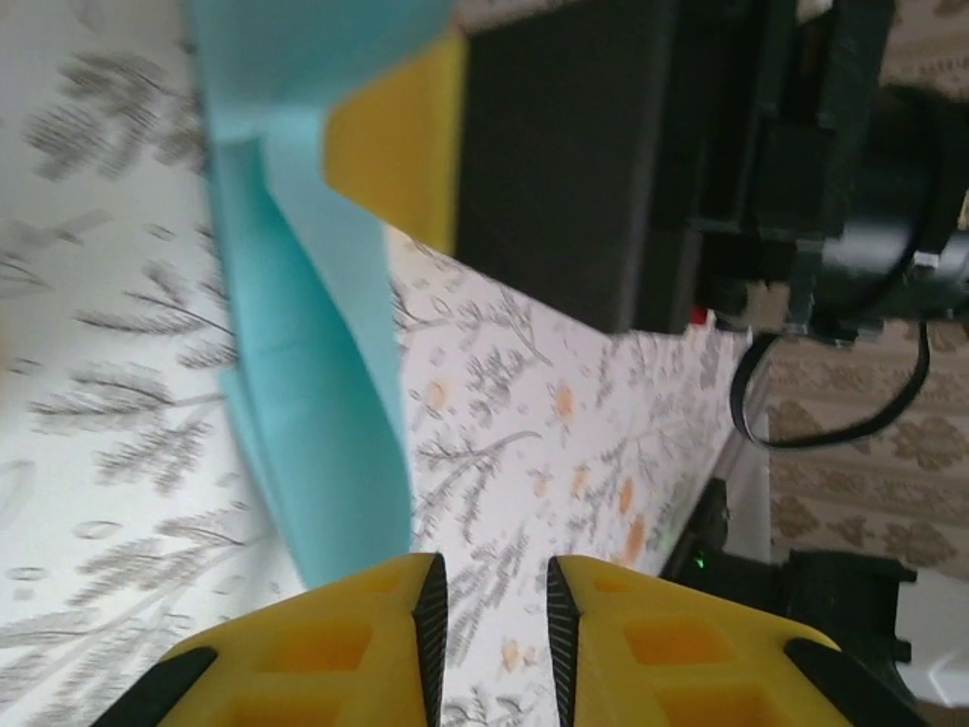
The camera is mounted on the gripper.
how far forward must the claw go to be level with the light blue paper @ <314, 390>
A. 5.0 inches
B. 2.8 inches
B. 2.8 inches
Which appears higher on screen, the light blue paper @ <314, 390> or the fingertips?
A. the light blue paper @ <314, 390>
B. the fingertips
A. the light blue paper @ <314, 390>
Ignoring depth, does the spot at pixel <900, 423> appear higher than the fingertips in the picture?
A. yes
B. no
A. yes
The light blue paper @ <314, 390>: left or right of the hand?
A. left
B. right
A. left
